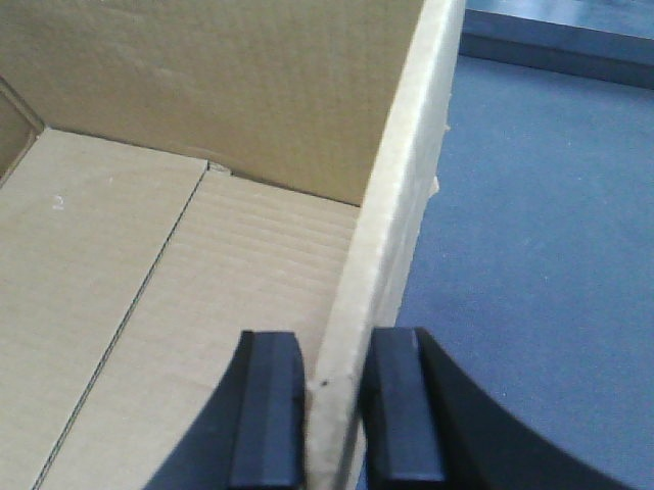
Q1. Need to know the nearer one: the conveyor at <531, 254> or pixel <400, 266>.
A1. I'd say pixel <400, 266>.

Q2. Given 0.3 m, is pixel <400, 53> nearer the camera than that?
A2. Yep

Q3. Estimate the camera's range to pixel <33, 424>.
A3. 28.3 cm, roughly.

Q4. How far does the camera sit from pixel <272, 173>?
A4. Its depth is about 33.9 cm.

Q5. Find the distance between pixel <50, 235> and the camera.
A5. Somewhere near 34.5 cm.

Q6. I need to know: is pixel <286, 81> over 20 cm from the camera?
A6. Yep

